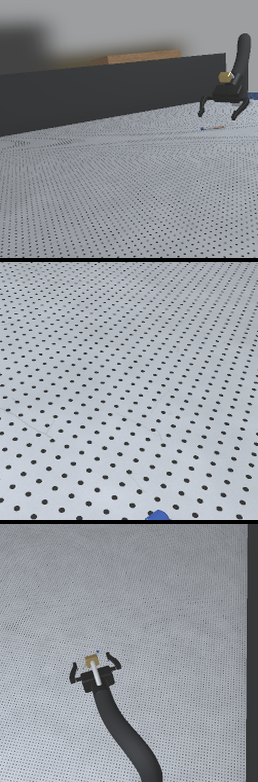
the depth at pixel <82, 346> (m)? Its depth is about 0.295 m.
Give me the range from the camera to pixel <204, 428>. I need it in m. Depth: 0.235 m.
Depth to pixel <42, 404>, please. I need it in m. Roughly 0.236 m.
